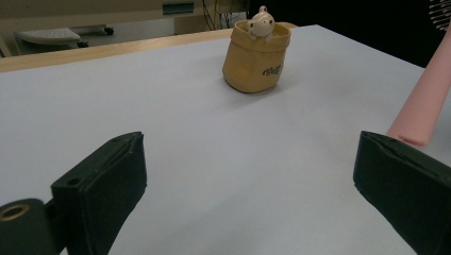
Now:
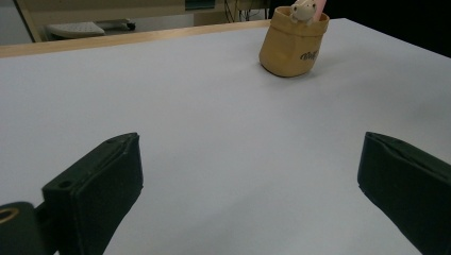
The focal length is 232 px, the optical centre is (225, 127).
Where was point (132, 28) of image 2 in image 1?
[110, 32]
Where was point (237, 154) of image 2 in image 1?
[187, 187]
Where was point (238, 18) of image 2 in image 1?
[218, 22]
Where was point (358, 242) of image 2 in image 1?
out of view
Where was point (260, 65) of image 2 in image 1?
[224, 80]
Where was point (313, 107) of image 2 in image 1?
[275, 127]
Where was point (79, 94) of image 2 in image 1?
[17, 123]
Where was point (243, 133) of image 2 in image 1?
[196, 161]
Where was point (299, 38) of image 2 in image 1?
[259, 54]
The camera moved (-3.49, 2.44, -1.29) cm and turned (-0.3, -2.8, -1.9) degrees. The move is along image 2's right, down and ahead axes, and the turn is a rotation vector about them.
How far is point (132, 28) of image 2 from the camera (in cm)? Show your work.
In image 1: (110, 32)
Lens distortion: small
Without the rotation = (110, 32) rotated by (0.3, 2.8, 1.9) degrees = (127, 29)
Shift in x = 127 - 132 = -5 px, too small to triangulate
Depth by eye ≈ 193.0 cm
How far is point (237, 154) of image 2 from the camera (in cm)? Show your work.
In image 1: (187, 187)
Lens distortion: small
Without the rotation = (187, 187) rotated by (0.3, 2.8, 1.9) degrees = (197, 184)
Shift in x = 197 - 237 = -40 px
Pixels from centre = 197 - 225 = -28 px
Depth = (focal length * move right - pixels from centre * move ahead) / shift = (232 * (-3.49) - (-28) * (-1.29)) / (-40) = (-809.68 - 36.12) / (-40) = -845.8 / (-40) = 21.1 cm
